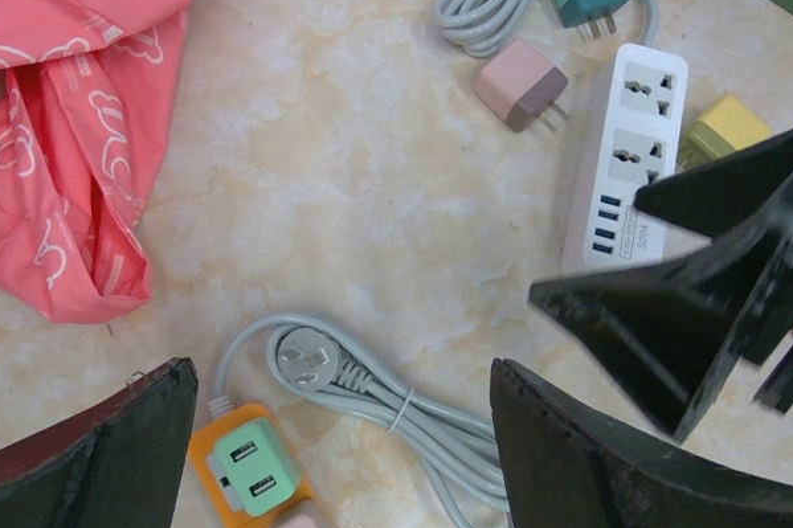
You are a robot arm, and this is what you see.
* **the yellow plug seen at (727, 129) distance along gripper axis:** 23.7 cm
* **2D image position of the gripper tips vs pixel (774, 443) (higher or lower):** higher
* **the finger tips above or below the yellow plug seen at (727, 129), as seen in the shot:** below
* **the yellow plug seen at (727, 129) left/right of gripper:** right
